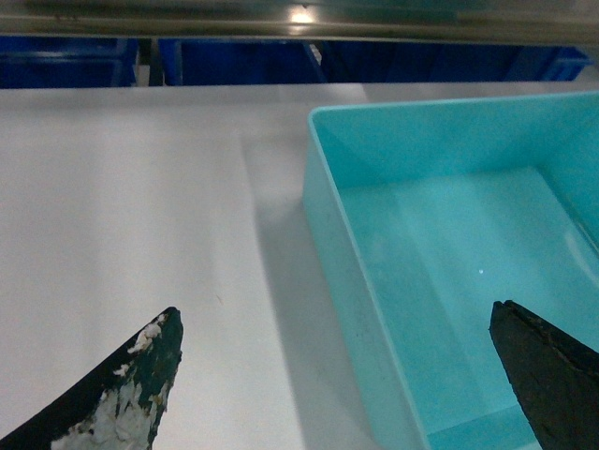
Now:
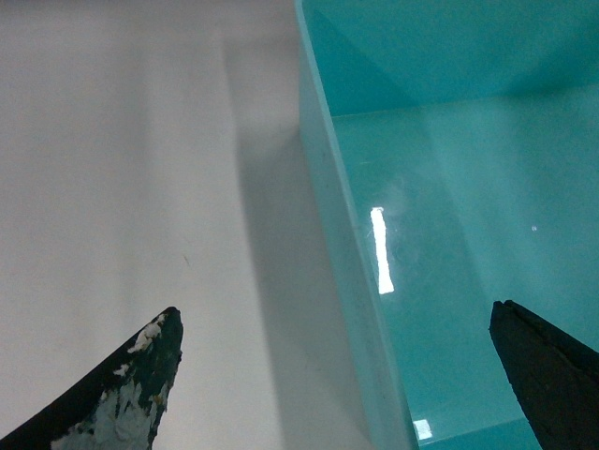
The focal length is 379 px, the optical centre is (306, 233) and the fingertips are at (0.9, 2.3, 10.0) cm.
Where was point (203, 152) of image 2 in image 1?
[228, 217]
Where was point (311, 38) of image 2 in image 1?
[318, 136]
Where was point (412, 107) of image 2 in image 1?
[383, 184]
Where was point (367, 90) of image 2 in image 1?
[352, 171]
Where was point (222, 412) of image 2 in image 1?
[249, 421]
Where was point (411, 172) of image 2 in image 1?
[386, 231]
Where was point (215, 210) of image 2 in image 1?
[240, 261]
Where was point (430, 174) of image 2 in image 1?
[400, 232]
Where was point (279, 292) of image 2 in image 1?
[293, 324]
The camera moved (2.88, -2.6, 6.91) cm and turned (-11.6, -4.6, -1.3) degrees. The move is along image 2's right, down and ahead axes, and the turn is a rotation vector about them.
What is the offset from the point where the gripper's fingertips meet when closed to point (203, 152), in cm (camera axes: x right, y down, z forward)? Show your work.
In image 1: (228, 217)
Lens distortion: small
Without the rotation = (228, 217) rotated by (11.6, 4.6, 1.3) degrees = (259, 138)
Shift in x = 259 - 203 = 56 px
Pixels from centre = 259 - 306 = -47 px
Depth = (focal length × move right - pixels from centre × move ahead) / shift = (379 × 2.88 - (-47) × 6.91) / 56 = (1091.52 - (-324.77)) / 56 = 1416.29 / 56 = 25.3 cm
Right of the camera = (x - centre x) × depth / focal length = (203 - 306) × 25.3 / 379 = -6.9 cm
Down from the camera = (y - centre y) × depth / focal length = (152 - 233) × 25.3 / 379 = -5.4 cm
Offset = (right, down, depth) - fingertips = (-6.9, -5.4, 25.3) - (0.9, 2.3, 10.0) = (-7.8, -7.7, 15.3) cm
Between the fingers? no
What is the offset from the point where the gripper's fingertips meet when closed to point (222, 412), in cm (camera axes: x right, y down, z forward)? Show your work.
In image 1: (249, 421)
Lens distortion: small
Without the rotation = (249, 421) rotated by (11.6, 4.6, 1.3) degrees = (280, 331)
Shift in y = 331 - 412 = -81 px
Pixels from centre = 331 - 233 = 98 px
Depth = (focal length × move down - pixels from centre × move ahead) / shift = (379 × (-2.6) - 98 × 6.91) / (-81) = (-985.4 - 677.18) / (-81) = -1662.58 / (-81) = 20.5 cm
Right of the camera = (x - centre x) × depth / focal length = (222 - 306) × 20.5 / 379 = -4.5 cm
Down from the camera = (y - centre y) × depth / focal length = (412 - 233) × 20.5 / 379 = 9.7 cm
Offset = (right, down, depth) - fingertips = (-4.5, 9.7, 20.5) - (0.9, 2.3, 10.0) = (-5.4, 7.4, 10.5) cm
Between the fingers? no
